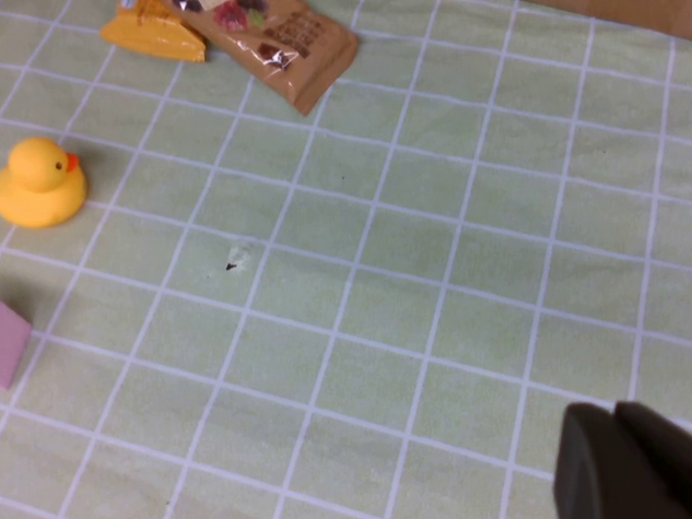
the spot at pixel 390,196 depth (from camera) ... 0.369m
sensor-to-spot at pixel 529,193 distance ... 0.365m
the spot at pixel 14,333 distance from the spot at pixel 296,373 ... 0.142m
true distance the spot at pixel 347,148 to the spot at pixel 324,463 ... 0.178m
the spot at pixel 110,200 camera depth ... 0.378m
depth at the spot at pixel 14,333 ... 0.331m
closer to viewer the spot at pixel 324,463 vs the spot at pixel 347,148 ... the spot at pixel 324,463
point-to-point distance the spot at pixel 110,200–the spot at pixel 390,196 ... 0.158m
